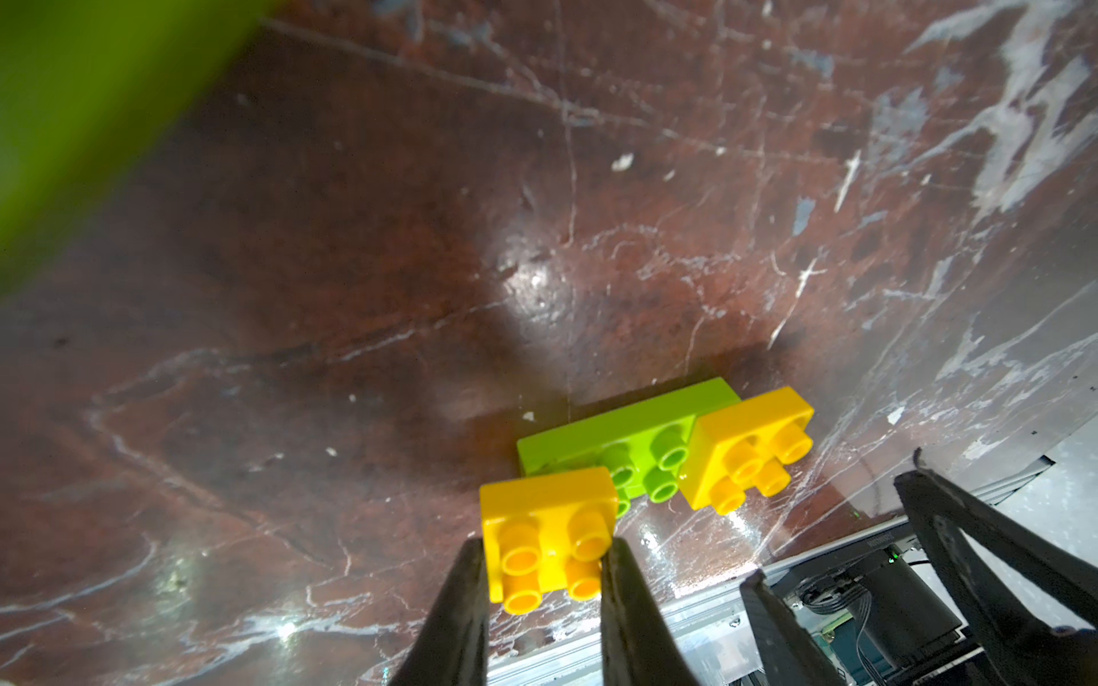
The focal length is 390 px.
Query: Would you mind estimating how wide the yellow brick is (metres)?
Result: approx. 0.028 metres
